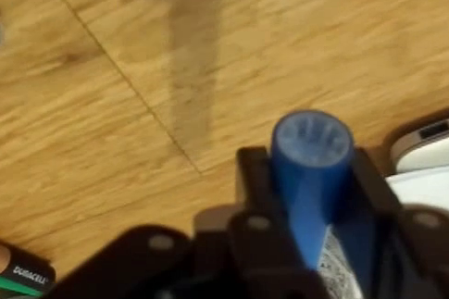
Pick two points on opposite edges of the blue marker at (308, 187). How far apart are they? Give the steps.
True size ~ 1.6 cm
Opposite edges: (275, 179), (339, 195)
Size in the image = sqrt((339 - 275)**2 + (195 - 179)**2) = 66 px
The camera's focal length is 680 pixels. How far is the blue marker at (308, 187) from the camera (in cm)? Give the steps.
Distance from the camera = focal length * true size / size in the image = 680 * 1.6 / 66 = 16.5 cm
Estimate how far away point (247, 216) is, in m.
0.129
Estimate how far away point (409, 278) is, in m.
0.115
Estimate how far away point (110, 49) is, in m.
0.238
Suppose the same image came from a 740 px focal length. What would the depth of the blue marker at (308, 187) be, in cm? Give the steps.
Distance from the camera = focal length * true size / size in the image = 740 * 1.6 / 66 = 17.9 cm
